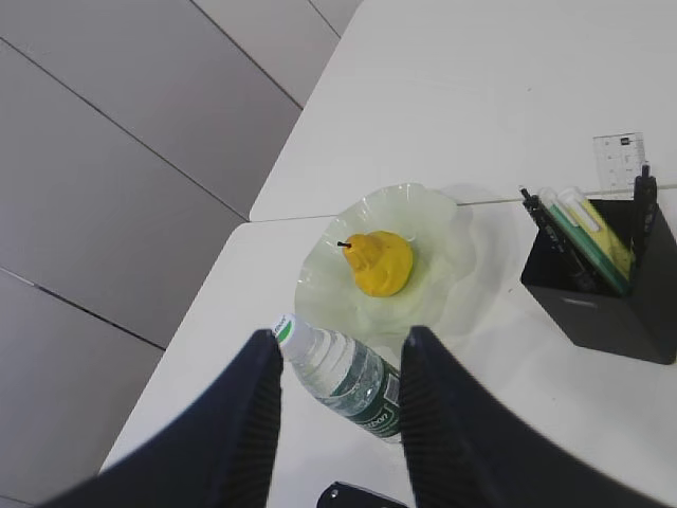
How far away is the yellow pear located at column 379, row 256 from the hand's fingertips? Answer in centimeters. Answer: About 43.7cm
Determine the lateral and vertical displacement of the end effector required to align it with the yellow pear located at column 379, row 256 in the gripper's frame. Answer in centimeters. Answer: 5.3cm to the right, 17.9cm down
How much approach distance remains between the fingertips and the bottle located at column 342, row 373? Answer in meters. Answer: About 0.224m
